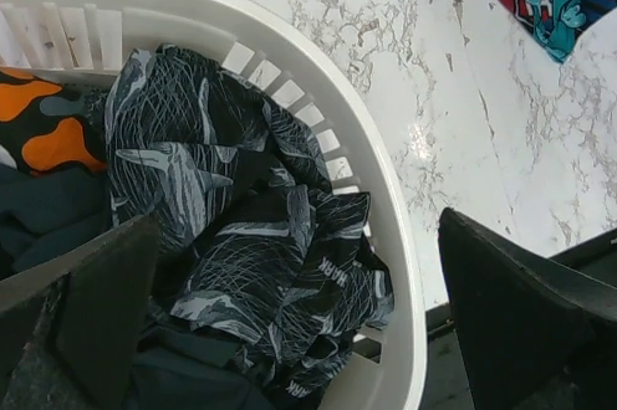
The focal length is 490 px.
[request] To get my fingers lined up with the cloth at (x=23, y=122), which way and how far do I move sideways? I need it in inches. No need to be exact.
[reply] 7in to the left
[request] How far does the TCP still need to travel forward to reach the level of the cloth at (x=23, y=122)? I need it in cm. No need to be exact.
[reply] 14cm
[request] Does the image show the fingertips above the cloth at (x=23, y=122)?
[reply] no
